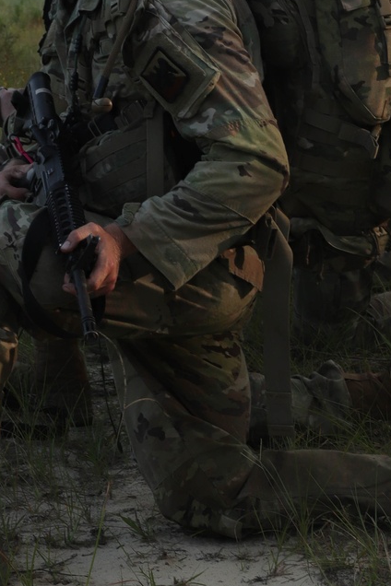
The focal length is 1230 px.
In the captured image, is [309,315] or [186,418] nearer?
[186,418]

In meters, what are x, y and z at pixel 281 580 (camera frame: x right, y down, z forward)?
(0.19, 0.62, 2.73)

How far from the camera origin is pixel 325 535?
2910 millimetres

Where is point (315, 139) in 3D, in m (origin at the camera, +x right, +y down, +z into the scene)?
(0.32, -0.40, 3.22)

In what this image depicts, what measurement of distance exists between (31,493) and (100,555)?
0.38 metres

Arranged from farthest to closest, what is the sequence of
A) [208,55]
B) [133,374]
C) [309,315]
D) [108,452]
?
1. [309,315]
2. [108,452]
3. [133,374]
4. [208,55]

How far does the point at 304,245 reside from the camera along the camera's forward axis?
3764 millimetres

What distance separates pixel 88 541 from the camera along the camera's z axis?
298cm

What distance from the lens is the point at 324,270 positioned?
4.04m

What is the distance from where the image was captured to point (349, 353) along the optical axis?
409 cm

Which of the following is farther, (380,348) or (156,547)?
(380,348)

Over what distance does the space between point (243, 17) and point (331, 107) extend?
0.47 meters

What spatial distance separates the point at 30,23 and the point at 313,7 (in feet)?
33.9

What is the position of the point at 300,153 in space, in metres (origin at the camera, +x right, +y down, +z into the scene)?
(0.28, -0.37, 3.27)

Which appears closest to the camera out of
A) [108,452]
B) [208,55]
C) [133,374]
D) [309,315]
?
[208,55]

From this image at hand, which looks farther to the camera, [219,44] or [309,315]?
[309,315]

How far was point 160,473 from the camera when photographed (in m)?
2.89

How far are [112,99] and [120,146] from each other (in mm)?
116

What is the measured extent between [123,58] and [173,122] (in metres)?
0.18

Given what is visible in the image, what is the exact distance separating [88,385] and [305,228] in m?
0.81

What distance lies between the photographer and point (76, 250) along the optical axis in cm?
231

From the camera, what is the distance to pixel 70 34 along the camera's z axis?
3008 millimetres

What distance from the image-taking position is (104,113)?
9.09 feet
